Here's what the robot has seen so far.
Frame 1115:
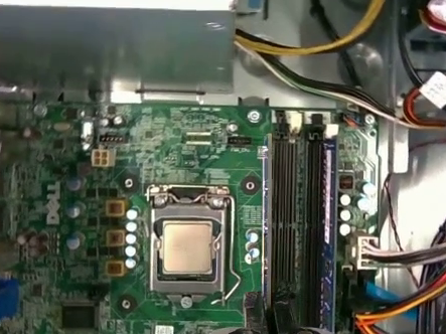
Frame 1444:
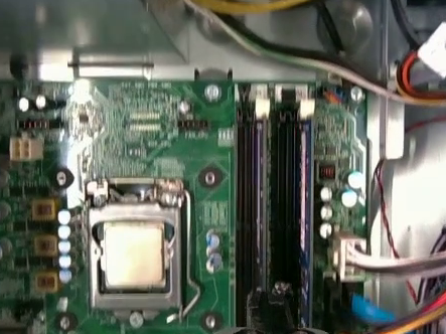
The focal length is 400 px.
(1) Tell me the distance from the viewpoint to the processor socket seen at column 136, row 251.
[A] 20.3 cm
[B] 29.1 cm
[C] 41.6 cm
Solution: [A]
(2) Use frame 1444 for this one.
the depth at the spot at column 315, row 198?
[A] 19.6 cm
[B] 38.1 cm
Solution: [A]
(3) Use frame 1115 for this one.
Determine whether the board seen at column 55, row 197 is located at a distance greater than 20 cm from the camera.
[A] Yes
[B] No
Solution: [A]
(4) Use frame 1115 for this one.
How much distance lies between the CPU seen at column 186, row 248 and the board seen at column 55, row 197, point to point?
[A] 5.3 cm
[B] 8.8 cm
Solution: [B]
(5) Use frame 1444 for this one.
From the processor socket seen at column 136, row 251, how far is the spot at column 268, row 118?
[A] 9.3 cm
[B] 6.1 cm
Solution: [A]
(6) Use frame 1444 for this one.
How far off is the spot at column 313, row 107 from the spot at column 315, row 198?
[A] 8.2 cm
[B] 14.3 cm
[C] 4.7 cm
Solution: [C]
